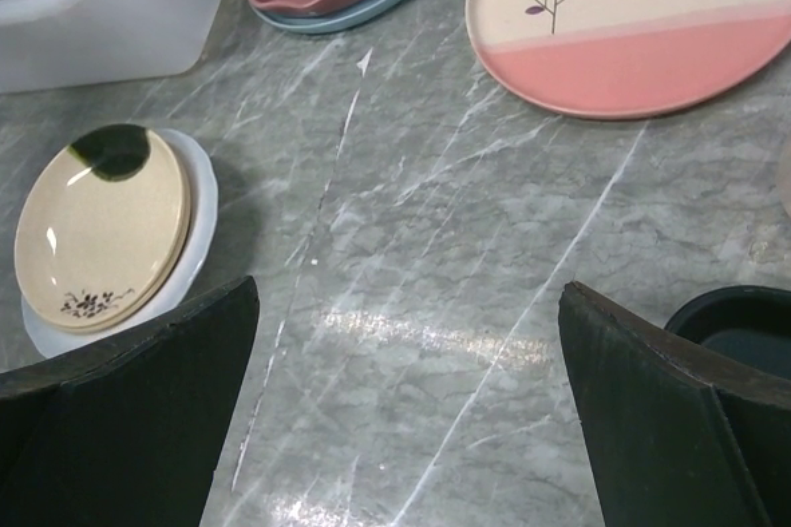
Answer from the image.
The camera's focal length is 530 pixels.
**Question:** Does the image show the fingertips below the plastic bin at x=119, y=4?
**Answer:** Yes.

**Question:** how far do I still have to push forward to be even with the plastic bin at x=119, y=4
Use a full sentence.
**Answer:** Looking down the gripper's axis, the fingertips are behind the plastic bin at x=119, y=4 by 29.4 cm.

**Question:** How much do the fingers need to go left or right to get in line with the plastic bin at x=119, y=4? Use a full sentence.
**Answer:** The off-center distance of the plastic bin at x=119, y=4 from the gripper centerline is 22.2 cm to the left.

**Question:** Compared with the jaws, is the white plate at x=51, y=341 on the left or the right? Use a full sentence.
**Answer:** Horizontally, the white plate at x=51, y=341 is offset from the gripper to the left.

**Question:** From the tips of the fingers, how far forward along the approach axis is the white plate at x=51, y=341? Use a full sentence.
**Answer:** The approach-axis offset between the TCP and the white plate at x=51, y=341 is 8.9 cm.

